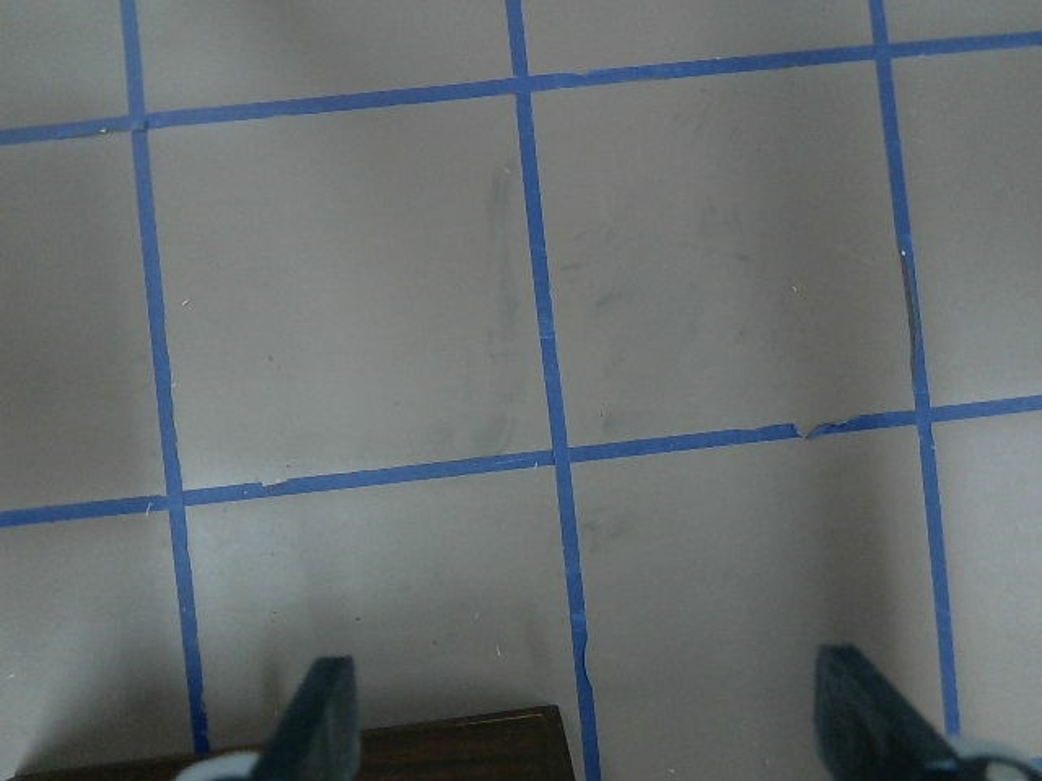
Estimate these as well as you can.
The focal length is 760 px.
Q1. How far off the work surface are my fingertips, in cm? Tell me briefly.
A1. The tips are 31.8 centimetres up.

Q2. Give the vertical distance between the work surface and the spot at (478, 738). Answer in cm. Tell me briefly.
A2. It's 3.0 centimetres up.

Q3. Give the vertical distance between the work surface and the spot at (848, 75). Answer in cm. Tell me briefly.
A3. It's 0.0 centimetres up.

